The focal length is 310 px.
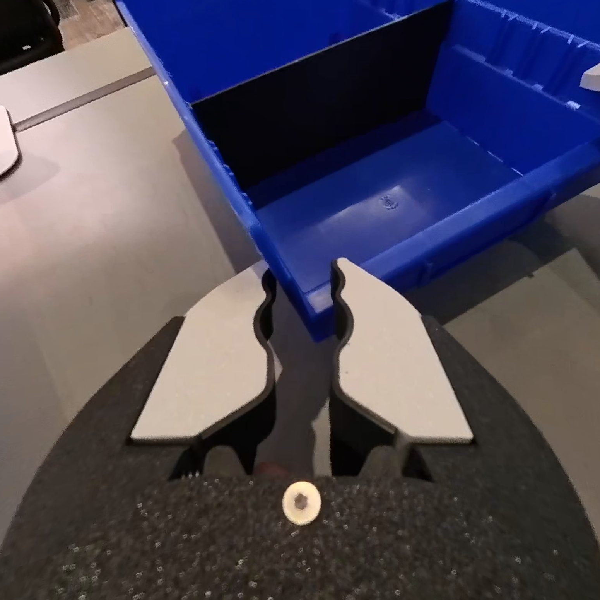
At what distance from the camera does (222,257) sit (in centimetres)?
22.3

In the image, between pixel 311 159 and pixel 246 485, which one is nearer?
pixel 246 485

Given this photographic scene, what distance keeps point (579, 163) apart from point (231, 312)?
7.12 inches

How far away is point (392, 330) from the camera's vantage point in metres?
0.089

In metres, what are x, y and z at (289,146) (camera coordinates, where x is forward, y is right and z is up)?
(0.233, -0.008, 0.118)

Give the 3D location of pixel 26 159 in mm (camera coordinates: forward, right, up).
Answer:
(318, -279, 144)

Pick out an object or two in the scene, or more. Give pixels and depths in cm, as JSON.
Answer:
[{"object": "table", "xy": [76, 276], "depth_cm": 23.4}, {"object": "black divider", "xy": [317, 103], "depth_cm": 21.7}, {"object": "blue plastic bin", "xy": [257, 15], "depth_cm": 27.0}]

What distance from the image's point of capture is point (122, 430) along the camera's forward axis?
0.065 m

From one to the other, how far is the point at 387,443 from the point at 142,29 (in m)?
0.336

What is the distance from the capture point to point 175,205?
25.5 centimetres

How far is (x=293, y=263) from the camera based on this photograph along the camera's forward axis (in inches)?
8.21

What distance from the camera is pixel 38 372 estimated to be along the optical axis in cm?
20.1

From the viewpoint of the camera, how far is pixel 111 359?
0.198m

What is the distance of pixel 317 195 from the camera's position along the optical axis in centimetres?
23.3

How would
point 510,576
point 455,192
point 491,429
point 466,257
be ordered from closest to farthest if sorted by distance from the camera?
point 510,576, point 491,429, point 466,257, point 455,192

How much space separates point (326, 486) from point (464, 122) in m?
0.282

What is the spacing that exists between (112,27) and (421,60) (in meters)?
3.289

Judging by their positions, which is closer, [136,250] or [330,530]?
[330,530]
